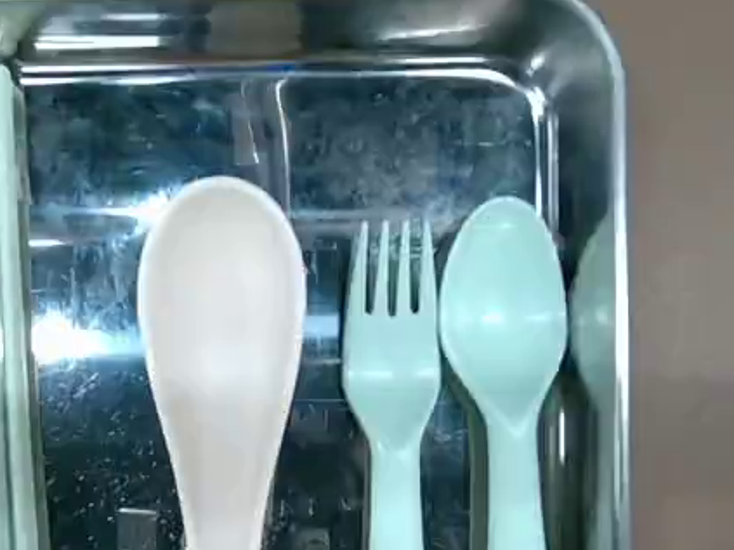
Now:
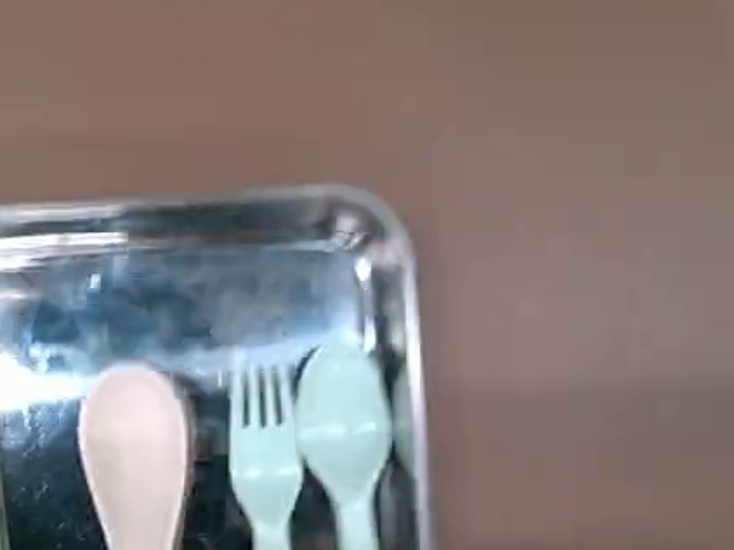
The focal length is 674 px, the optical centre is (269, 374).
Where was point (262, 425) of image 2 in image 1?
[392, 312]
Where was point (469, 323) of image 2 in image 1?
[683, 193]
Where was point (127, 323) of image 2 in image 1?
[214, 169]
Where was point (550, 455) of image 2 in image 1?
out of view
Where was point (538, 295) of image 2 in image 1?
out of view
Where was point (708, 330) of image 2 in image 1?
out of view
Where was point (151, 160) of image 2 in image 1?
out of view
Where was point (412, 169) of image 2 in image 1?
out of view
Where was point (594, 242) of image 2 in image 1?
out of view
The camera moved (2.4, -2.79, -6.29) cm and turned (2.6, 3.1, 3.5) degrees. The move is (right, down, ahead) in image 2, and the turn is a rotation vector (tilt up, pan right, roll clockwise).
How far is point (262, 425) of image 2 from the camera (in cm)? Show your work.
In image 1: (392, 312)
Lens distortion: small
Without the rotation = (392, 312) rotated by (-2.6, -3.1, -3.5) degrees = (351, 337)
Shift in x = 351 - 262 = 89 px
Pixels from centre = 351 - 269 = 82 px
Depth = (focal length * move right - pixels from centre * move ahead) / shift = (674 * 2.4 - 82 * (-6.29)) / 89 = (1617.6 - (-515.78)) / 89 = 2133.38 / 89 = 24.0 cm
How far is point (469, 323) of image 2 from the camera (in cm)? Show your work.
In image 1: (683, 193)
Lens distortion: small
Without the rotation = (683, 193) rotated by (-2.6, -3.1, -3.5) degrees = (620, 208)
Shift in x = 620 - 469 = 151 px
Pixels from centre = 620 - 269 = 351 px
Depth = (focal length * move right - pixels from centre * move ahead) / shift = (674 * 2.4 - 351 * (-6.29)) / 151 = (1617.6 - (-2207.79)) / 151 = 3825.39 / 151 = 25.3 cm
